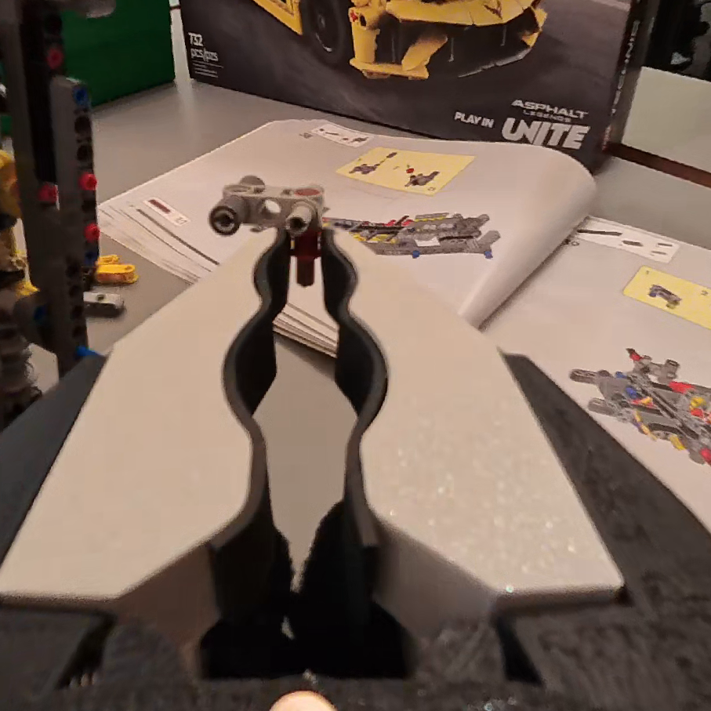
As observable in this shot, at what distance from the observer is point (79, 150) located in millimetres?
164

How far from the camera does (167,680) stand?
0.058m

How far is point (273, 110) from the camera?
52.4 centimetres

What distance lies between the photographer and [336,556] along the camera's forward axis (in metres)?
0.226

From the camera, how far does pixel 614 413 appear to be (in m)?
0.272

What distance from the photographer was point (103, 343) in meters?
0.313

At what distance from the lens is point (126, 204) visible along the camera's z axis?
0.411 meters

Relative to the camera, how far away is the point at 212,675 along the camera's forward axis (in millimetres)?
201
